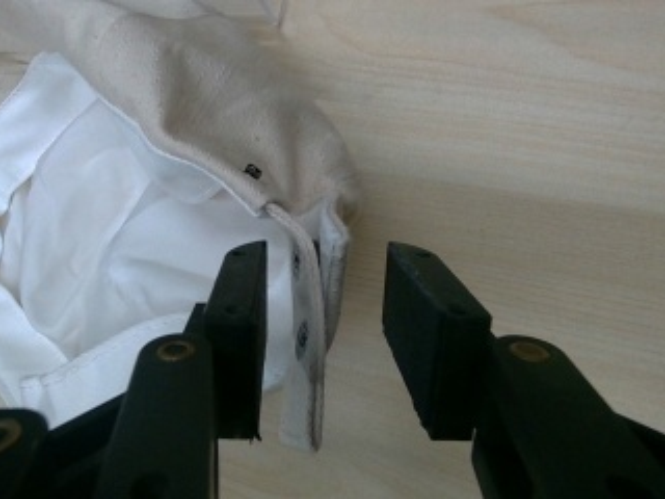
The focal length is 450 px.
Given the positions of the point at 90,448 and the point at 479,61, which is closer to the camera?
the point at 90,448

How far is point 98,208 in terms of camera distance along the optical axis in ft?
0.67

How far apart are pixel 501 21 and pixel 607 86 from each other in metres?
0.05

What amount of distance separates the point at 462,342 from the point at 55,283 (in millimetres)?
203

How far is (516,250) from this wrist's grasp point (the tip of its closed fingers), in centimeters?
9.7

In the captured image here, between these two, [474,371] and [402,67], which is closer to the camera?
[474,371]

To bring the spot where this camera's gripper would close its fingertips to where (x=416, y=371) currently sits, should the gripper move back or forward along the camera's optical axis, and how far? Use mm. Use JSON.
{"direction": "back", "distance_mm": 27}

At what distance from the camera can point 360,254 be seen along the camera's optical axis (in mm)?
190

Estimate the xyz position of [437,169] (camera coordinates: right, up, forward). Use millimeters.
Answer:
(41, 32, 185)

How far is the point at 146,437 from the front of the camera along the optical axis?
0.05 metres

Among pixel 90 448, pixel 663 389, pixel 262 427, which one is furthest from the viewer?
pixel 262 427

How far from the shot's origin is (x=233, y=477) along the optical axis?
0.20 meters

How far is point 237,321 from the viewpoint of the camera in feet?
0.24

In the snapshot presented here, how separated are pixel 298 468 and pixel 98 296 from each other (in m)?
0.12

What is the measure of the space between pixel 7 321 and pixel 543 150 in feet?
0.84

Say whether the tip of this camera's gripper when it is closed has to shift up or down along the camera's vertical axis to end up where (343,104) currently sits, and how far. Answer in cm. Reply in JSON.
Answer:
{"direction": "up", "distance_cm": 6.8}

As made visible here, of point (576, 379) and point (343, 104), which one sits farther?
point (343, 104)

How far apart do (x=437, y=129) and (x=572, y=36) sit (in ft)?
0.19

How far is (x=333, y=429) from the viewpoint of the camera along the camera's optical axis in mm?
189

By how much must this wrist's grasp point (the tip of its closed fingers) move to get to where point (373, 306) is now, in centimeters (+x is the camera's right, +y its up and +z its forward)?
(1.9, -1.7, 7.5)

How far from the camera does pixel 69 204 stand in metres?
0.20

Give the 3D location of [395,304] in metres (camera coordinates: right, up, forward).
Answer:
(0.013, -0.012, 0.098)

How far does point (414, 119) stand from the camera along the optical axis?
18.7cm

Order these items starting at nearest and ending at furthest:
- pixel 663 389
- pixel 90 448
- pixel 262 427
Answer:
pixel 90 448 → pixel 663 389 → pixel 262 427

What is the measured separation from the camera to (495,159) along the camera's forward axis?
0.593 feet

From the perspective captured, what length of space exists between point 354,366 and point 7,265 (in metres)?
0.18

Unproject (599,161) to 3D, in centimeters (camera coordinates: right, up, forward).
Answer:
(9.7, 3.2, 17.4)
